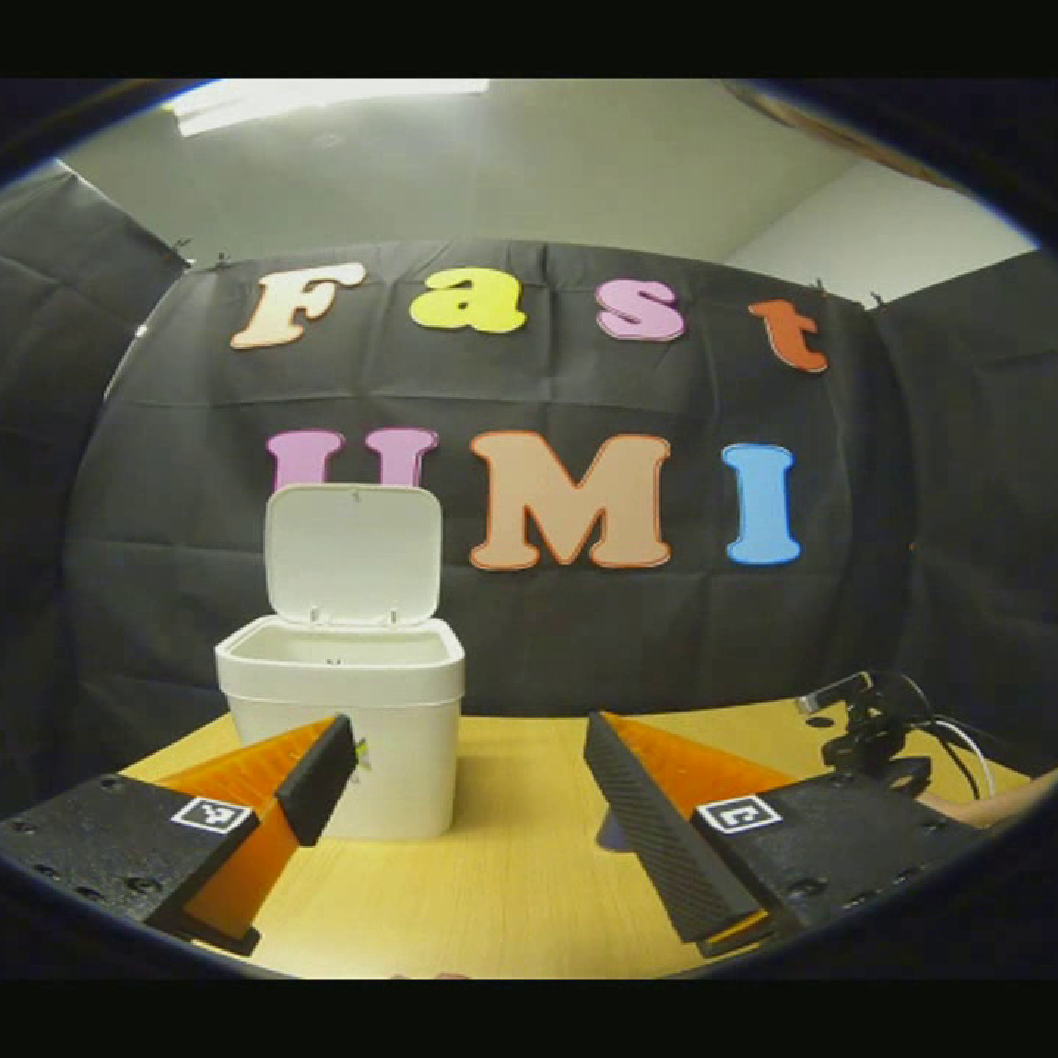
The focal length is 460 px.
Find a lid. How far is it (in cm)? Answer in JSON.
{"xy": [355, 534], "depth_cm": 50.7}
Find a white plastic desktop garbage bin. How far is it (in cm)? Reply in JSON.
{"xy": [349, 652], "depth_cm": 51.1}
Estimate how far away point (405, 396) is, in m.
0.82
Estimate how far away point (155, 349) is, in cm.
81.4
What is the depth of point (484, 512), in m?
0.80
